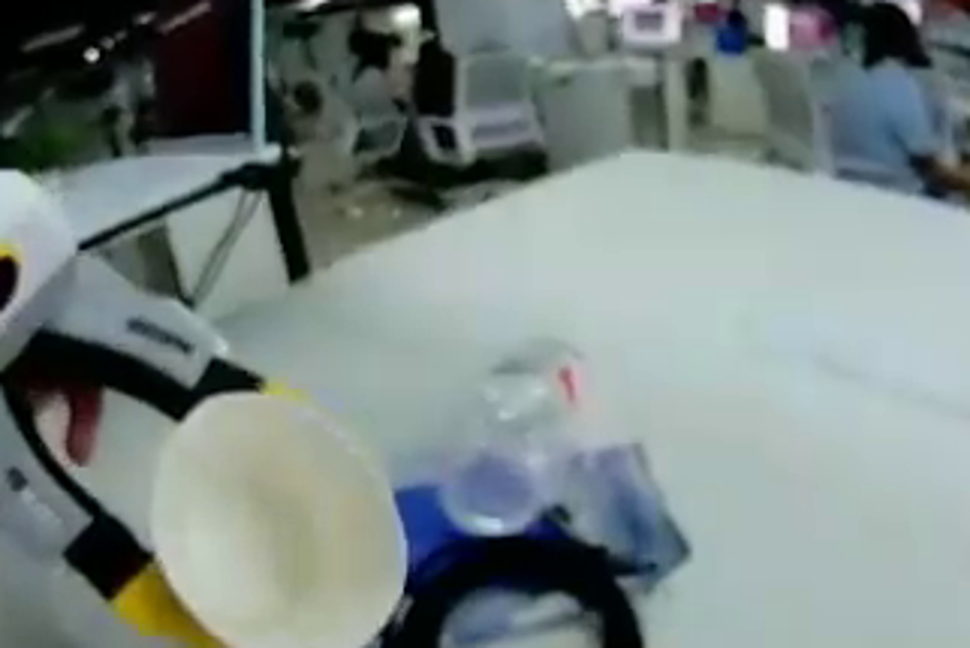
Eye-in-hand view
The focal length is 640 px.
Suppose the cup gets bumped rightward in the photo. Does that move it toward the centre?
yes
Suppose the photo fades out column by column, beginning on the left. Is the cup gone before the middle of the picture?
yes
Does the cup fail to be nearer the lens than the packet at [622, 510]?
no
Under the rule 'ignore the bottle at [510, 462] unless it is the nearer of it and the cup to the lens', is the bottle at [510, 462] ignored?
yes
